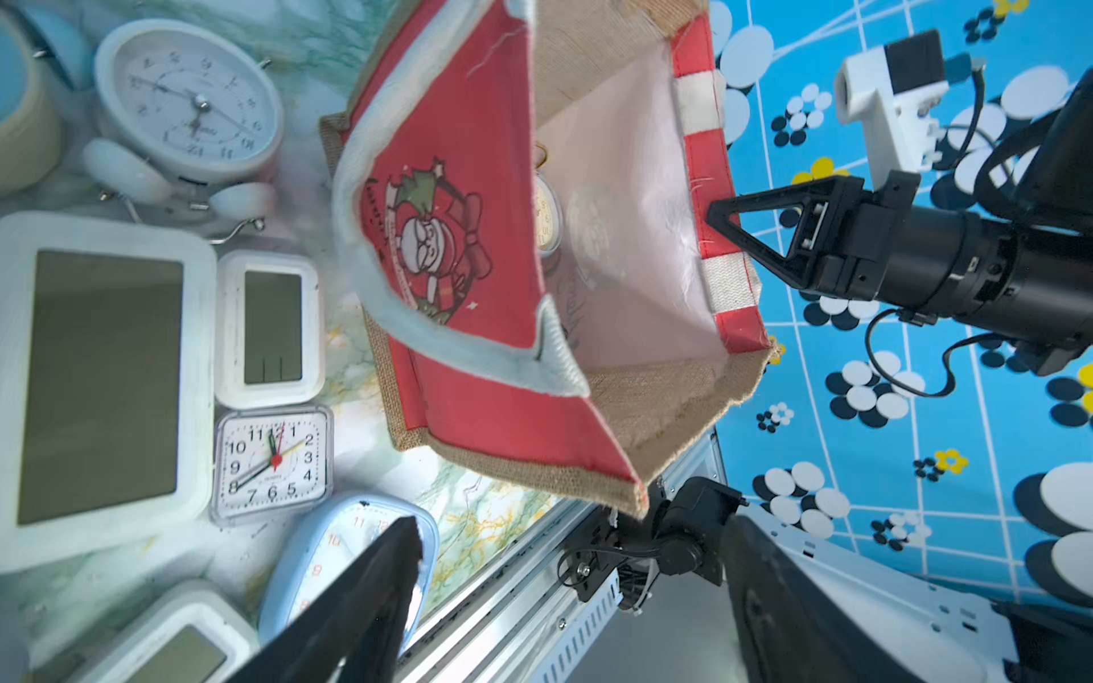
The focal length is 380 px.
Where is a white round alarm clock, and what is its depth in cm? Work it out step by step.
Position in the image: (191, 103)
Edge pixels: (146, 155), (230, 43)
Span in pixels = sqrt((230 - 146)^2 + (155 - 43)^2) = 140 px
True span: about 7.8 cm
Distance from the camera = focal length * true span / span in pixels = 380 * 7.8 / 140 = 21.2 cm
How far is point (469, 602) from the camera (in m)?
0.340
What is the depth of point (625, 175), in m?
0.317
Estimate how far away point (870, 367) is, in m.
0.560
